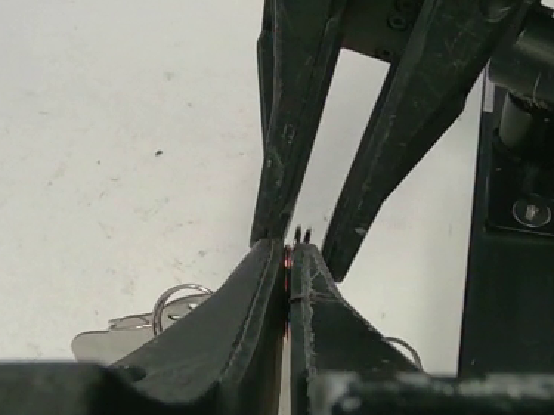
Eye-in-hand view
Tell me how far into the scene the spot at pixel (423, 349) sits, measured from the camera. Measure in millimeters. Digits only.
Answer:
451
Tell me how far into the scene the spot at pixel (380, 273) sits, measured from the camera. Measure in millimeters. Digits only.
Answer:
495
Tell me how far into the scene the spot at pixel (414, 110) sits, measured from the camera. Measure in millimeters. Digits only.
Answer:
151
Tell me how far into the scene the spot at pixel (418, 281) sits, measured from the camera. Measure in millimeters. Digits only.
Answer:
488
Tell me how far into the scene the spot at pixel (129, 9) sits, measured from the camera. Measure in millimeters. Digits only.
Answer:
764
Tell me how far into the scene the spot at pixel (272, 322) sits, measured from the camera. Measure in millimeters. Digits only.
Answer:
114
